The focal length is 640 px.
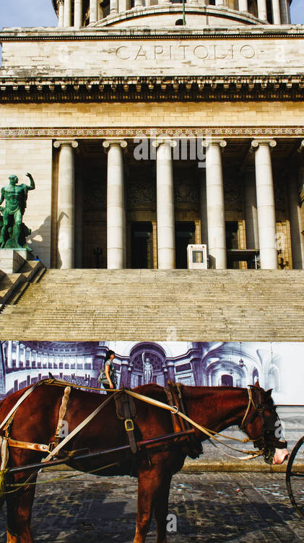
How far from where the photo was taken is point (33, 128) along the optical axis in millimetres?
32748

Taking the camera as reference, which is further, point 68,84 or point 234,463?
point 68,84

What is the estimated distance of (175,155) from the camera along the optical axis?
33.9 meters

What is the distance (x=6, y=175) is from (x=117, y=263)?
7.29 m

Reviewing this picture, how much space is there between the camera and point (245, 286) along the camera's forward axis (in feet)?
80.0

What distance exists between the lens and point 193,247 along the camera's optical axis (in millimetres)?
30839

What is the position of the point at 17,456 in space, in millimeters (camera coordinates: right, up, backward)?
(-1228, -1674, -6211)

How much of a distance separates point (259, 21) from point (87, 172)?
20.5m

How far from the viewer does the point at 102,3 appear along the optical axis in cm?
5182

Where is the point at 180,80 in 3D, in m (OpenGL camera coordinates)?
(1.46, 9.68, -31.55)

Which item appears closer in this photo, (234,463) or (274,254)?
(234,463)

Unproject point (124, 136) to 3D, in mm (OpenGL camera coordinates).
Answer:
(-1435, 6973, -32658)

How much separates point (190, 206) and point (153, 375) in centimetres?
2317

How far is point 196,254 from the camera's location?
30.7 metres

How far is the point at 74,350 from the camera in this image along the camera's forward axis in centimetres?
1485

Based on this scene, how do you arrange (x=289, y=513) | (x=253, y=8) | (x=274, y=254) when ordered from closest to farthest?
(x=289, y=513)
(x=274, y=254)
(x=253, y=8)

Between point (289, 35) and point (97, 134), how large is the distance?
12.1 metres

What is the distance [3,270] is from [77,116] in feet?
36.5

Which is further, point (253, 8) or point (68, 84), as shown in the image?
point (253, 8)

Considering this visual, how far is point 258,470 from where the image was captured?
12.0 m

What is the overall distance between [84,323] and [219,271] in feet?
26.5

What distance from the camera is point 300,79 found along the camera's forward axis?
3145 cm

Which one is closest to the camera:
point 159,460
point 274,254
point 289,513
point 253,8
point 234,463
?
point 159,460
